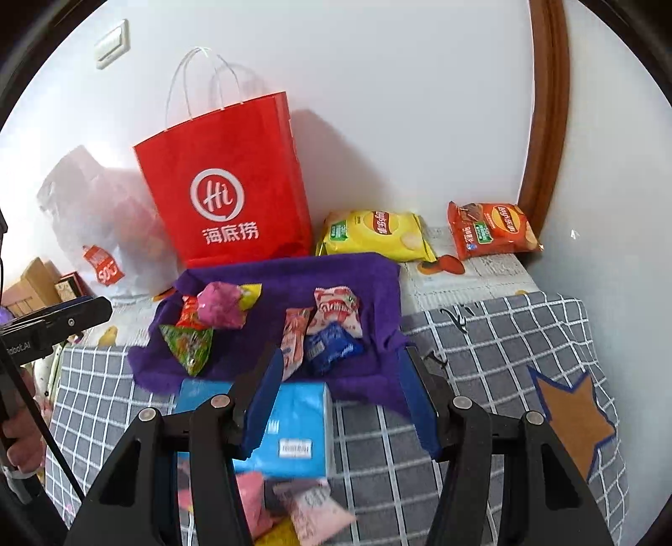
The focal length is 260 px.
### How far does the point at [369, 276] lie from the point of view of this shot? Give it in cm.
I'd say 36.8 centimeters.

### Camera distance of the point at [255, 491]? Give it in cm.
Close to 15.0 centimeters.

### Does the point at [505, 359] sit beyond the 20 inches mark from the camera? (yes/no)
No.

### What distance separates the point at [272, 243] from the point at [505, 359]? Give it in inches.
Close to 14.2 inches.

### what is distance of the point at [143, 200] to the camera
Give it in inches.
Around 14.0 inches.

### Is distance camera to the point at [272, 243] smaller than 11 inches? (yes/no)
No.

